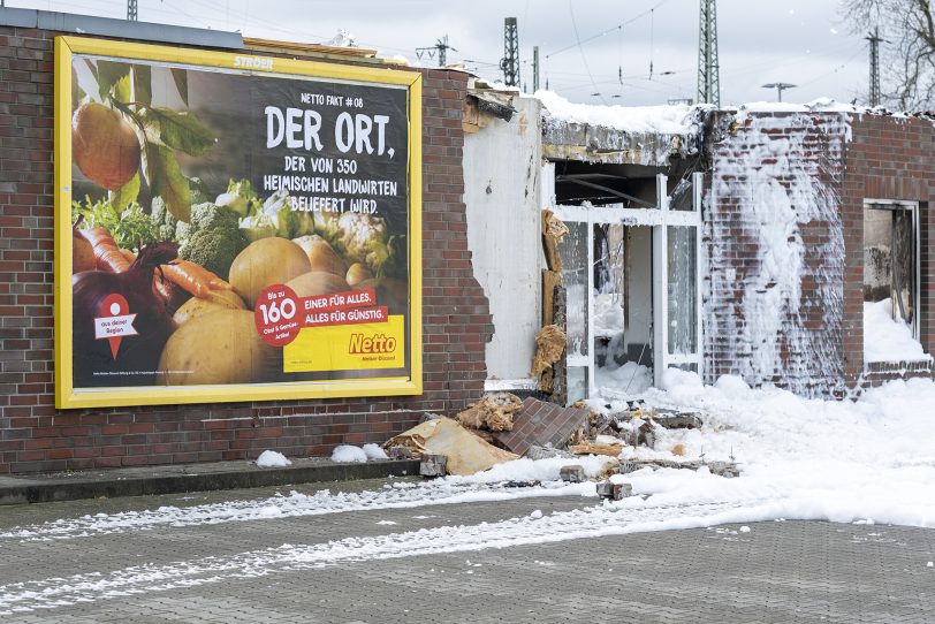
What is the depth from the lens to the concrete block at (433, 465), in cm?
1359.4
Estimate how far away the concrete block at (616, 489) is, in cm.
1197.7
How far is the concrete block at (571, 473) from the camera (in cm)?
1292.2
